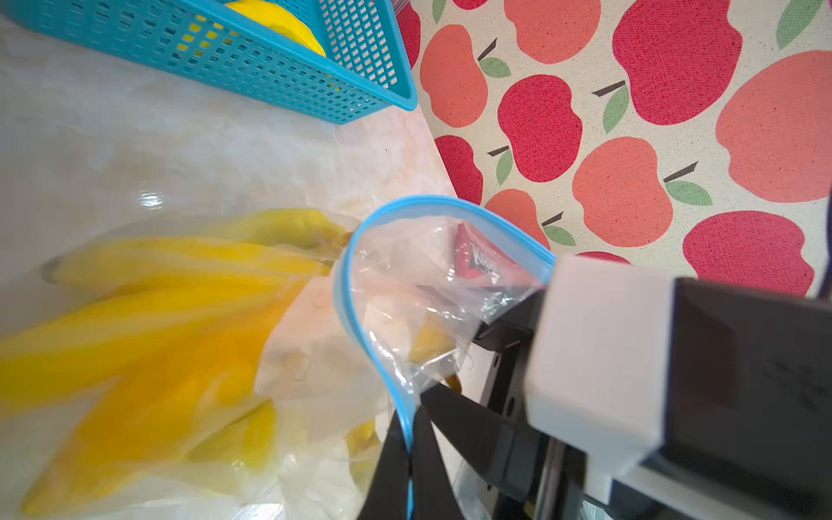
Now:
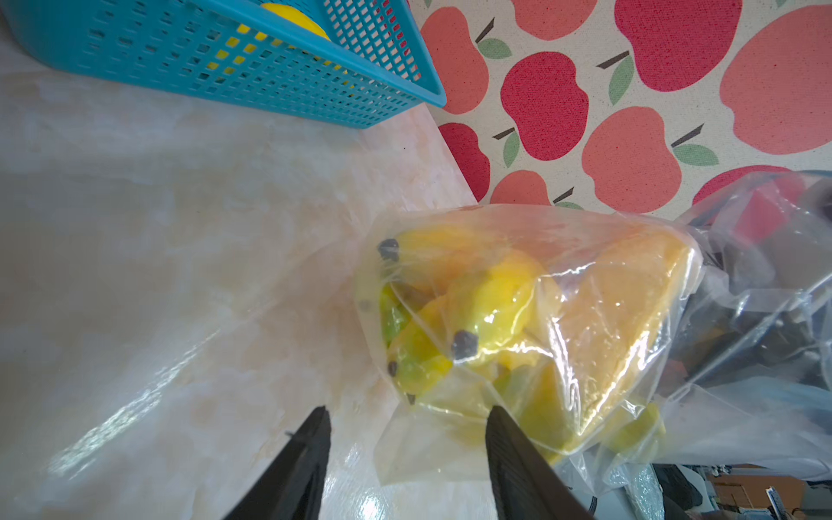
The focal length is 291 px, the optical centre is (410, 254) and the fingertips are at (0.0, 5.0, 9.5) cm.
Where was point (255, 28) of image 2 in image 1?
[211, 19]
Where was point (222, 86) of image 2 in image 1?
[193, 66]
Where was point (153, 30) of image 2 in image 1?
[120, 8]
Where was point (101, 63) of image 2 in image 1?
[64, 27]
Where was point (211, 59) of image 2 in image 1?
[179, 41]
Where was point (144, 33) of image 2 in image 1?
[113, 9]
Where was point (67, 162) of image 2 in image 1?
[15, 105]
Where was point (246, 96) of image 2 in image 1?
[217, 78]
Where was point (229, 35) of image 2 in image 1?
[190, 21]
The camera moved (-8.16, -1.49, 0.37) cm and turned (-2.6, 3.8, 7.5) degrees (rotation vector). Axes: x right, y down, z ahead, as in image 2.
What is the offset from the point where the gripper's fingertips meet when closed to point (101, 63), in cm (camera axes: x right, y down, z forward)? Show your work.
Match in image 1: (64, 27)
Lens distortion: small
Without the rotation = (64, 27) rotated by (2.6, -3.8, -7.5) degrees = (-33, 38)
Parallax in x = -33 - 101 = -134 px
Pixels from centre = -33 - 410 = -443 px
Depth = (focal length * move right - pixels from centre * move ahead) / parallax = (291 * (-8.16) - (-443) * 0.37) / (-134) = (-2374.56 - (-163.91)) / (-134) = -2210.65 / (-134) = 16.5 cm
Right of the camera ~ -17.6 cm
Down from the camera ~ -10.2 cm
From the fingertips = (right, down, depth) - fingertips = (-17.6, -10.2, 16.5) - (0.0, 5.0, 9.5) = (-17.6, -15.2, 7.0) cm
Would closing now pinch that exact spot? no
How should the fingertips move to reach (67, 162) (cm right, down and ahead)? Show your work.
Match in image 1: (15, 105)
Lens distortion: small
Without the rotation = (15, 105) rotated by (2.6, -3.8, -7.5) degrees = (-76, 133)
Parallax in x = -76 - 67 = -143 px
Pixels from centre = -76 - 410 = -486 px
Depth = (focal length * move right - pixels from centre * move ahead) / parallax = (291 * (-8.16) - (-486) * 0.37) / (-143) = (-2374.56 - (-179.82)) / (-143) = -2194.74 / (-143) = 15.3 cm
Right of the camera ~ -18.1 cm
Down from the camera ~ -4.5 cm
From the fingertips = (right, down, depth) - fingertips = (-18.1, -4.5, 15.3) - (0.0, 5.0, 9.5) = (-18.1, -9.5, 5.8) cm
Would closing now pinch that exact spot? no
